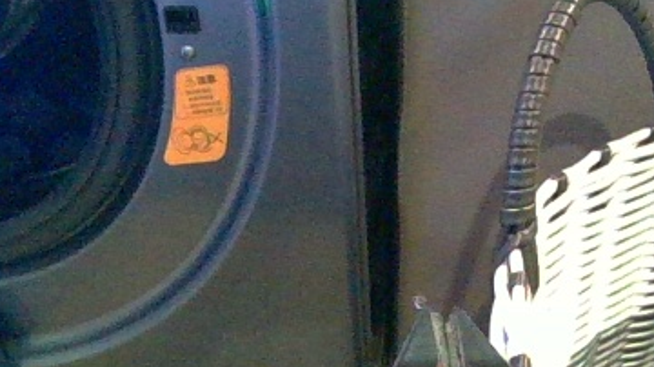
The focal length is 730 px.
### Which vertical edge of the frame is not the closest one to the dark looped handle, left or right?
left

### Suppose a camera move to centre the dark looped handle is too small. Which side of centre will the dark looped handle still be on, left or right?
right

